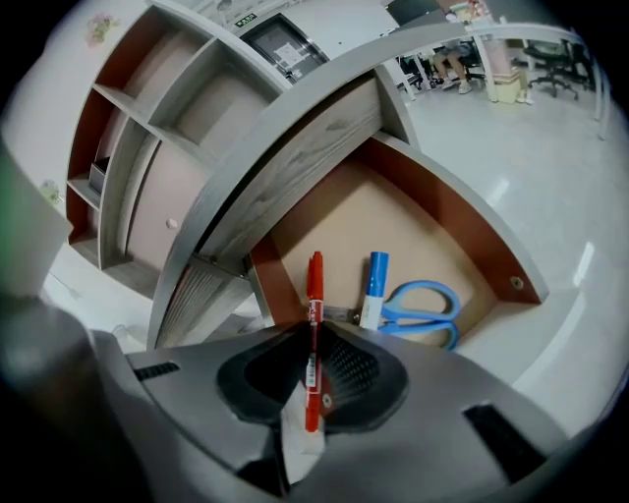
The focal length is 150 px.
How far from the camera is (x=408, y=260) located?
137 millimetres

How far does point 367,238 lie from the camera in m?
0.161

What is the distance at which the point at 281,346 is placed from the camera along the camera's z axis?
73 millimetres

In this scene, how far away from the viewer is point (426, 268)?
0.127 meters

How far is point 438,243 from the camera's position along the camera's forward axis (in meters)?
0.127

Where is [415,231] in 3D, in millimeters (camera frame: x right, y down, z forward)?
(104, -23, 140)

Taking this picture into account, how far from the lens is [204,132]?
27.6 centimetres

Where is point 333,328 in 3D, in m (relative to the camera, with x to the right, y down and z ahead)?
(0.012, 0.050, 0.093)

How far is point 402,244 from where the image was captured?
144 mm

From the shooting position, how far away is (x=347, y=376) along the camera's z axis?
0.239 ft

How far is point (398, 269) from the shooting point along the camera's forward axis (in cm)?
13.9
